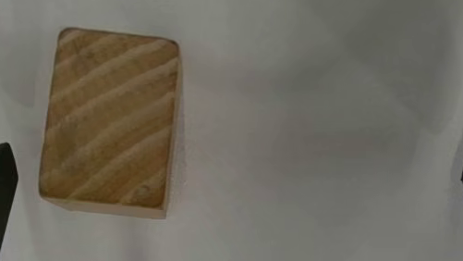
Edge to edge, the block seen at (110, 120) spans 0.03 metres.
